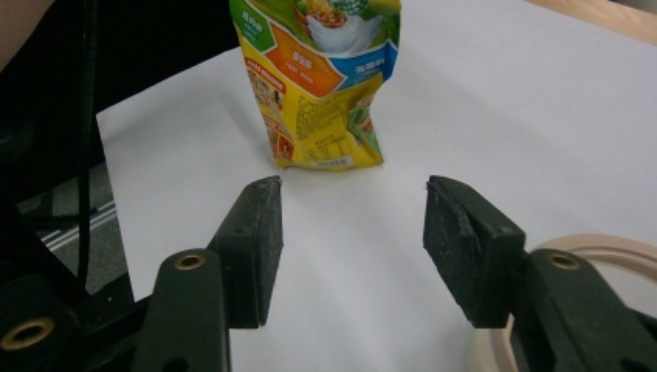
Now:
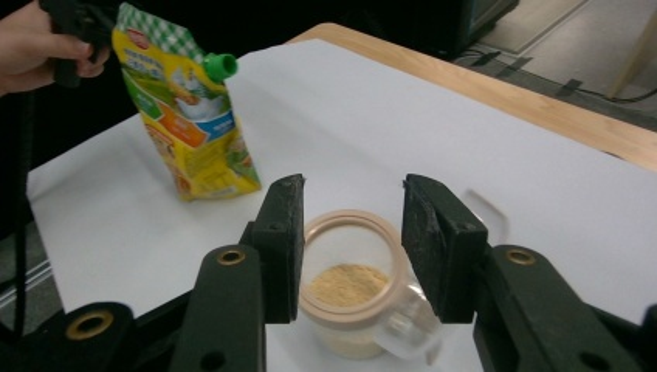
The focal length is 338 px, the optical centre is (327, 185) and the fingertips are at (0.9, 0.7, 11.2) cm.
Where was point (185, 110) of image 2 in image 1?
[317, 37]
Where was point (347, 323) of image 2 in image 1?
out of view
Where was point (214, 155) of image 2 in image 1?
[335, 111]
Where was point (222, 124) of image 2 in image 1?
[369, 65]
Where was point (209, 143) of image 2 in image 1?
[339, 92]
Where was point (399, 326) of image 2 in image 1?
out of view
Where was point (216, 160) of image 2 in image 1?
[336, 118]
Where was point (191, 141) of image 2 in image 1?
[314, 87]
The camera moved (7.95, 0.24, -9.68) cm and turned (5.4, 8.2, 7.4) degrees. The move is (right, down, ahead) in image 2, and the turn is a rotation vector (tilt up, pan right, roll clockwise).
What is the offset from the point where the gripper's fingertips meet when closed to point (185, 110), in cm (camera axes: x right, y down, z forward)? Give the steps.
In image 1: (317, 37)
Lens distortion: small
With the camera's turn undone = (317, 37) rotated by (-5.4, -8.2, -7.4) degrees = (253, 77)
Shift in x = 253 - 185 = 68 px
Pixels from centre = 253 - 327 = -74 px
Depth = (focal length * move right - pixels from centre * move ahead) / shift = (338 * 7.95 - (-74) * (-9.68)) / 68 = (2687.1 - 716.32) / 68 = 1970.78 / 68 = 29.0 cm
Right of the camera = (x - centre x) * depth / focal length = (185 - 327) * 29.0 / 338 = -12.2 cm
Down from the camera = (y - centre y) * depth / focal length = (110 - 185) * 29.0 / 338 = -6.4 cm
Offset = (right, down, depth) - fingertips = (-12.2, -6.4, 29.0) - (0.9, 0.7, 11.2) = (-13.1, -7.1, 17.8) cm
Would closing now pinch that exact spot? no
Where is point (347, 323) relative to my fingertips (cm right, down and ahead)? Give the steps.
In image 1: out of view, so can't triangulate
Depth ≈ 19.0 cm
Right of the camera = (x - centre x) * depth / focal length = (347 - 327) * 19.0 / 338 = 1.1 cm
Down from the camera = (y - centre y) * depth / focal length = (323 - 185) * 19.0 / 338 = 7.8 cm
Offset = (right, down, depth) - fingertips = (1.1, 7.8, 19.0) - (0.9, 0.7, 11.2) = (0.2, 7.1, 7.8) cm
Would closing now pinch that exact spot? no
